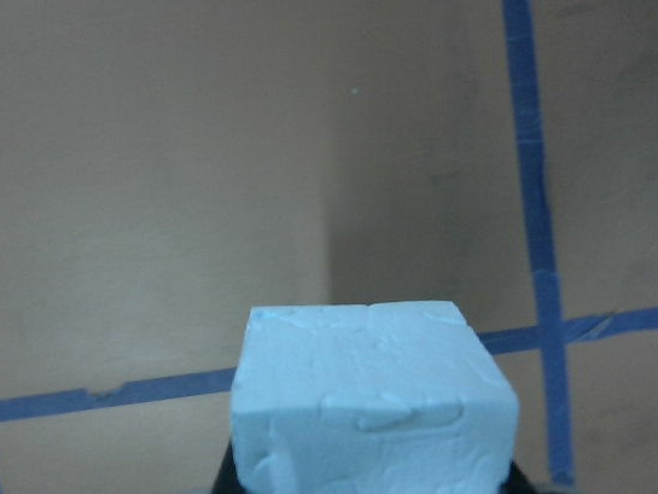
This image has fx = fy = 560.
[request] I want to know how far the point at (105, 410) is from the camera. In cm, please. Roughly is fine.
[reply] around 23 cm
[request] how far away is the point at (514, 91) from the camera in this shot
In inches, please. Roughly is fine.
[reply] around 8 in
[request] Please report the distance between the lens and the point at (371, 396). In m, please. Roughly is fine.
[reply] around 0.12 m
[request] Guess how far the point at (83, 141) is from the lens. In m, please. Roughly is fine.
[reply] around 0.21 m
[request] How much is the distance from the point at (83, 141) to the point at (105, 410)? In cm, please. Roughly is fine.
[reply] around 11 cm
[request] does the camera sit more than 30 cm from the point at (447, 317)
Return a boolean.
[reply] false
